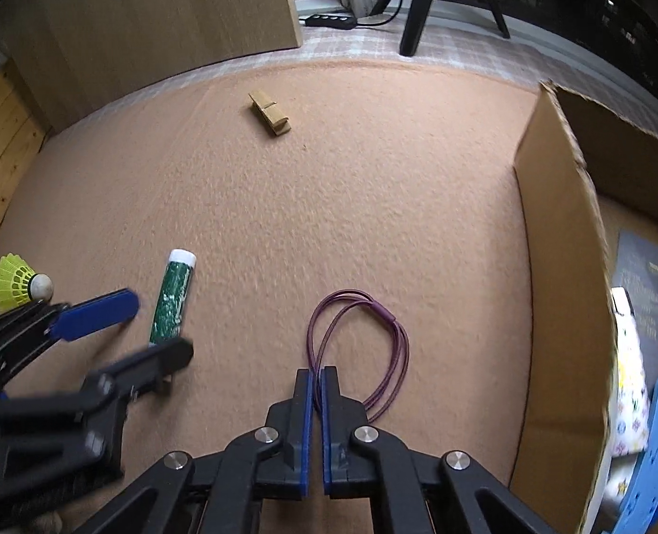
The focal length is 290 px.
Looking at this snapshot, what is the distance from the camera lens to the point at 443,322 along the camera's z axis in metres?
0.125

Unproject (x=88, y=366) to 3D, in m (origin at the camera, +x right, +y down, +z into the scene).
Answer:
(-0.170, 0.065, 0.146)

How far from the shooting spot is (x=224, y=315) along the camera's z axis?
5.63 inches

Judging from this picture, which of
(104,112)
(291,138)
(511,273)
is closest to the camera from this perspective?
(511,273)

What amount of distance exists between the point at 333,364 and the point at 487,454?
85 millimetres

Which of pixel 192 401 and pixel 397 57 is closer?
pixel 192 401

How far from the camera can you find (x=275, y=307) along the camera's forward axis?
14.0cm

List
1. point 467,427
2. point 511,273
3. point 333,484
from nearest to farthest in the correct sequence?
point 333,484, point 467,427, point 511,273

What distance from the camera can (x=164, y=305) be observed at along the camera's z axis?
136 millimetres

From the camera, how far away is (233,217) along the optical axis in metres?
0.166

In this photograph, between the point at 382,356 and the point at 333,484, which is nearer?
the point at 333,484

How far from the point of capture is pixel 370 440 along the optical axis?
0.233 feet

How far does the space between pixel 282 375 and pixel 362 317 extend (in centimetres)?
4.5

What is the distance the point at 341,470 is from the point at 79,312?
15.2cm

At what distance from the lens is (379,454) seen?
0.065 meters

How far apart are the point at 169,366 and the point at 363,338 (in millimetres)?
91

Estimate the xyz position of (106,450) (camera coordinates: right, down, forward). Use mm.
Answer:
(-70, 55, 58)

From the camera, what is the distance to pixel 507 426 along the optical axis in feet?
0.329

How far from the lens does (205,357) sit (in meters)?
0.136

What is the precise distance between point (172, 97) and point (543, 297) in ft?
1.214

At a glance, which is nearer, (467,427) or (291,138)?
(467,427)

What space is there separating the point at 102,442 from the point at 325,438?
7.3 cm

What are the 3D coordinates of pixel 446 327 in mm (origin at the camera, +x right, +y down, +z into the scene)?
(54, 26, 123)
